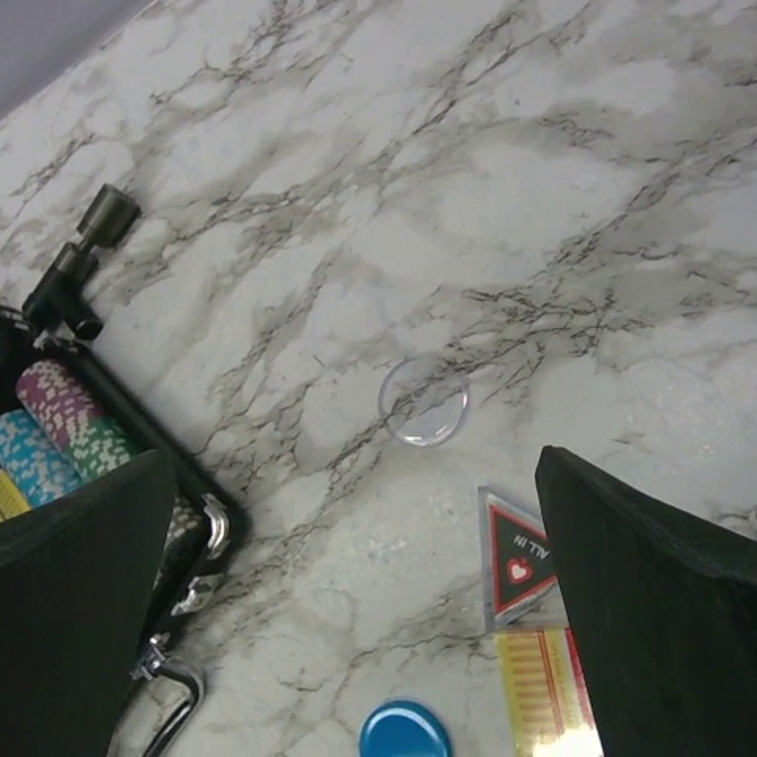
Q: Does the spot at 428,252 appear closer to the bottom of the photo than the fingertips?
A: No.
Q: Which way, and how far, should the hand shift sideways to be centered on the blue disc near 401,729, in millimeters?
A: My estimate is 17 millimeters to the right.
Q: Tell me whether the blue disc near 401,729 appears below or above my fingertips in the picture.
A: The blue disc near 401,729 appears below the fingertips in the picture.
